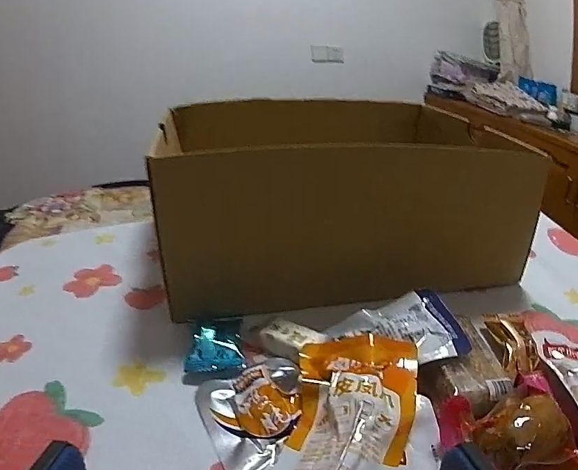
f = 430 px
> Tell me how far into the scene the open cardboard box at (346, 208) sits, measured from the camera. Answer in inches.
11.0 inches
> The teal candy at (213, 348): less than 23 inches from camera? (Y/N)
Y
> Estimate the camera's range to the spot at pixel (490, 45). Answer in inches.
84.5 inches
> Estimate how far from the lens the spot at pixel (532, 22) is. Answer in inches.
70.8 inches
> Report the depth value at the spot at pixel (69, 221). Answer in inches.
44.1 inches
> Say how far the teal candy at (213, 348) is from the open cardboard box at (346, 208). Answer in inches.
4.9 inches
